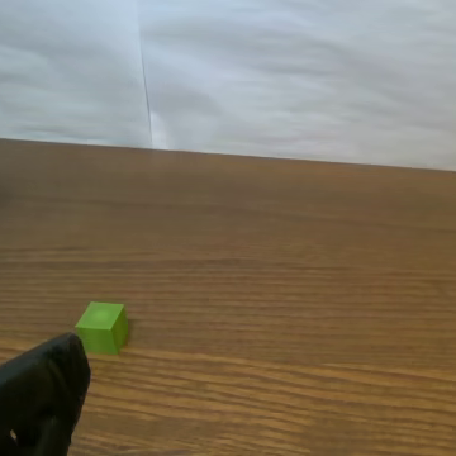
Figure out whether the green cube lies left or right of the hand.
(A) left
(B) right
Answer: A
So how far away from us is the green cube in this picture?
(A) 30.5 cm
(B) 19.2 cm
(C) 12.1 cm
Answer: A
